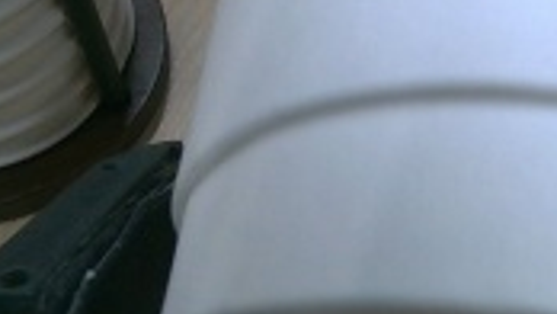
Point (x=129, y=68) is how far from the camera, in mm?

Around 214 mm.

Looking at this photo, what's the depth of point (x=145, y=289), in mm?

The camera is 84 mm from point (x=145, y=289).

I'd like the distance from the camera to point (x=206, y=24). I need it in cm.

Point (x=206, y=24) sits about 24 cm away.

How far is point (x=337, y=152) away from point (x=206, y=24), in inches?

I get 8 in.

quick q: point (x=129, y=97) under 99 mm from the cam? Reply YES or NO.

NO

